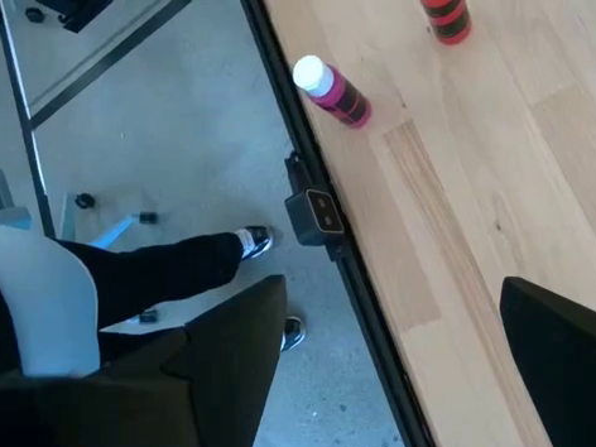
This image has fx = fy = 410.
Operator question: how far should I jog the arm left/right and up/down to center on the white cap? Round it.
2 in to the left; 2 in up.
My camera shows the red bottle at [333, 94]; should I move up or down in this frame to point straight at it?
Up.
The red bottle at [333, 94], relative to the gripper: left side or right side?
Left.
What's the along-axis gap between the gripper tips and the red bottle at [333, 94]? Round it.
10 in.
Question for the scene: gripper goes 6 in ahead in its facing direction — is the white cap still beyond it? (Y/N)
Y.
